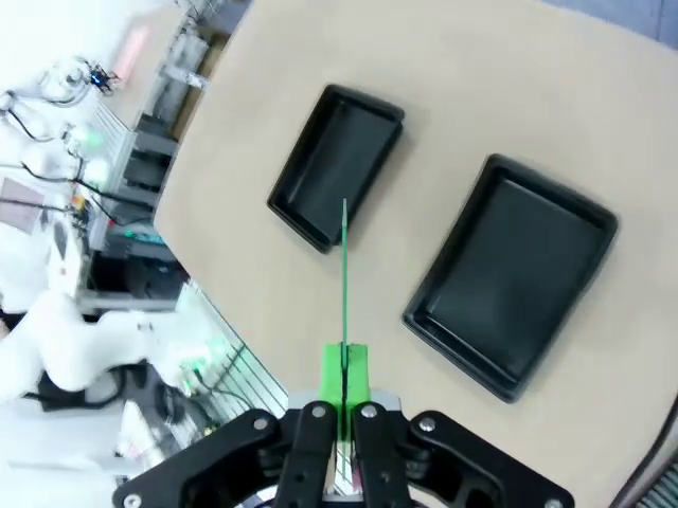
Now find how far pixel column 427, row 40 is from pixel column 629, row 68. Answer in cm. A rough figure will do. 25
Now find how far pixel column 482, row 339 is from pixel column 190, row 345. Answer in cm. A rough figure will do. 66
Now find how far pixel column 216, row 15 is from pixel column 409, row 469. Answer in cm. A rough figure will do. 339
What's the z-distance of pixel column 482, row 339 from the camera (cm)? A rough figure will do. 35
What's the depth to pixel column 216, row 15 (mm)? 2543
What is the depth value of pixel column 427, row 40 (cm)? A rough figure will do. 41
